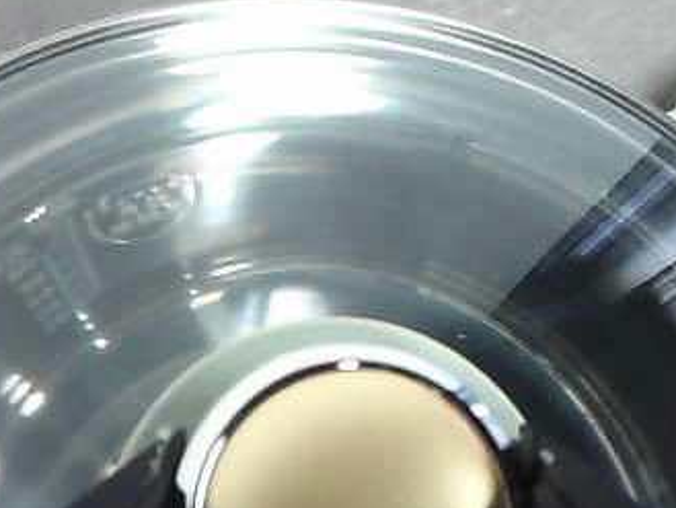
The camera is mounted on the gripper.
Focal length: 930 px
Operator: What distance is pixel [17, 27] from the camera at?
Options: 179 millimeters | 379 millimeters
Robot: 379 millimeters
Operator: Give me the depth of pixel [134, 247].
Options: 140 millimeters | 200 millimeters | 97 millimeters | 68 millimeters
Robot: 200 millimeters
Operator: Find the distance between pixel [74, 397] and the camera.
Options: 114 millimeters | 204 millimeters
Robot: 204 millimeters
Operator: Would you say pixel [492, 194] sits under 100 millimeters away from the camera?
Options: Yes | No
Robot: No
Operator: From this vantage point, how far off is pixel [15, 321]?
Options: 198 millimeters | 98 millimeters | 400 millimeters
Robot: 198 millimeters
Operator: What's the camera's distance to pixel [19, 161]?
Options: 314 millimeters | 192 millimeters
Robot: 192 millimeters
